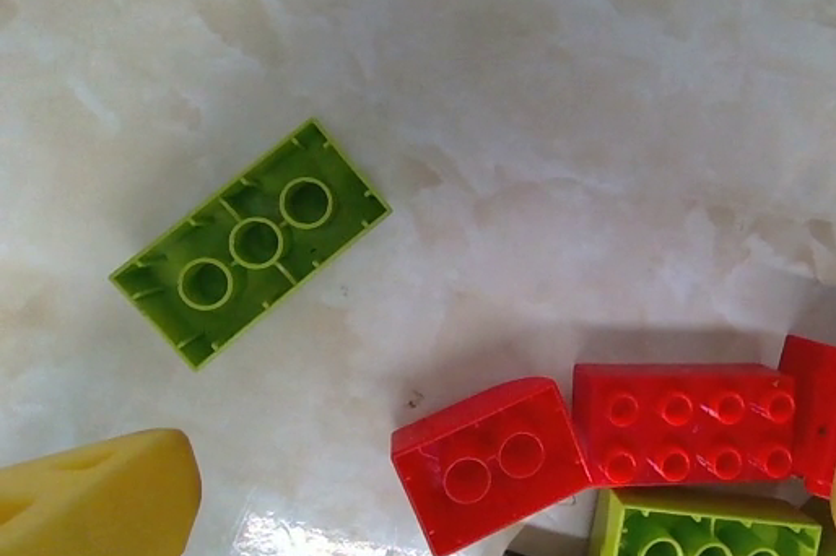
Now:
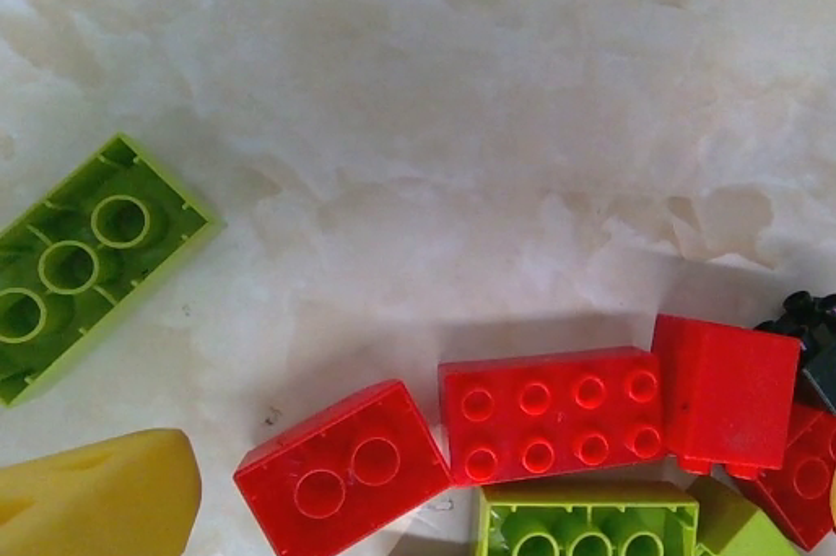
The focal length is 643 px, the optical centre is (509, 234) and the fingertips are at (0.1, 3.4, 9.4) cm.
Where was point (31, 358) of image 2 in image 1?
[207, 325]
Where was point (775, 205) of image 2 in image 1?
out of view
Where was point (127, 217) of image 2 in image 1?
[304, 198]
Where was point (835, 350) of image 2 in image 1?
out of view
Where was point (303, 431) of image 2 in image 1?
[455, 419]
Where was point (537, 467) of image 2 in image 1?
[672, 475]
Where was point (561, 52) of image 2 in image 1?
[720, 66]
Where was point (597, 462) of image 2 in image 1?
[730, 476]
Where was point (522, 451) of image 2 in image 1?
[660, 458]
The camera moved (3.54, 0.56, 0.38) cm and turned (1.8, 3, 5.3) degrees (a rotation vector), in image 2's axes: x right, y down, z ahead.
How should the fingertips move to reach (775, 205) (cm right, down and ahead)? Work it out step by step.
Same point in image 1: out of view, so can't triangulate
Depth ≈ 22.2 cm
Right of the camera = (x − centre x) × depth ÷ focal length = (775 − 509) × 22.2 ÷ 643 = 9.2 cm
Down from the camera = (y − centre y) × depth ÷ focal length = (205 − 234) × 22.2 ÷ 643 = -1.0 cm
From the fingertips = (right, down, depth) − fingertips = (9.2, -1.0, 22.2) − (0.1, 3.4, 9.4) = (9.1, -4.4, 12.8) cm
If I closed now, would that point be between the fingertips? no
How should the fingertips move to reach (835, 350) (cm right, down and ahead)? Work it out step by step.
Same point in image 1: out of view, so can't triangulate
Depth ≈ 18.9 cm
Right of the camera = (x − centre x) × depth ÷ focal length = (835 − 509) × 18.9 ÷ 643 = 9.6 cm
Down from the camera = (y − centre y) × depth ÷ focal length = (350 − 234) × 18.9 ÷ 643 = 3.4 cm
From the fingertips = (right, down, depth) − fingertips = (9.6, 3.4, 18.9) − (0.1, 3.4, 9.4) = (9.5, 0.0, 9.5) cm
If I closed now, would that point be between the fingertips? no
